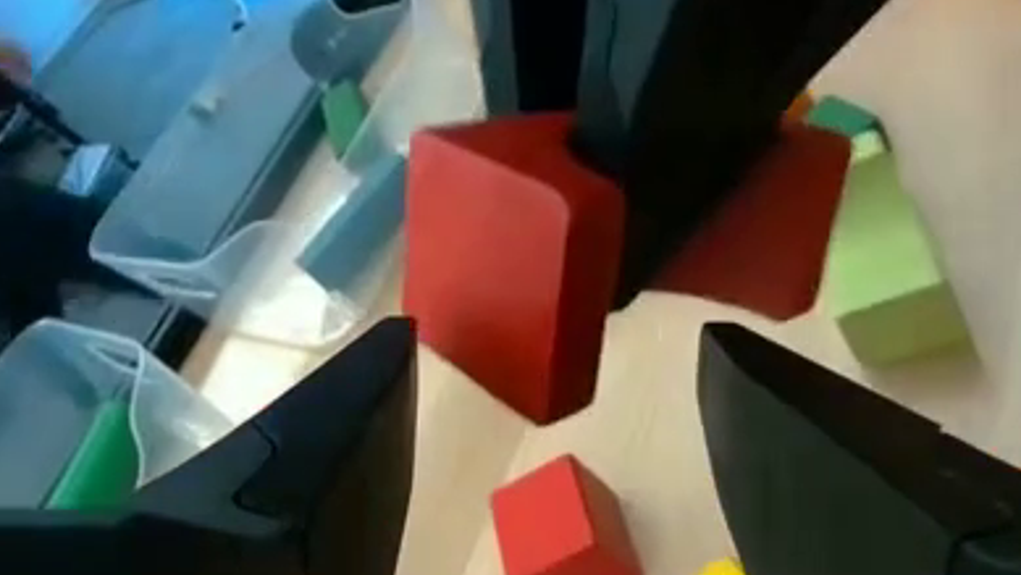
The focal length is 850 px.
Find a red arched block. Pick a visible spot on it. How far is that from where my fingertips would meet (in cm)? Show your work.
Where the fingertips would meet: pixel (537, 362), depth ≈ 11.0 cm
Red arched block: pixel (513, 213), depth ≈ 10.3 cm
Ahead = object depth − fingertip depth = 10.3 − 11.0 = -0.7 cm
Right of the fingertips ≈ -0.4 cm
Down from the fingertips ≈ -1.9 cm
Straight-line distance = √(ahead² + right² + down²) = √((-0.7)² + (-0.4)² + (-1.9)²) = 2.1 cm
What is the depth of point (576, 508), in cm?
23.6
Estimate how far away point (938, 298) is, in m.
0.225
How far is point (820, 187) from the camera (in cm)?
11.8
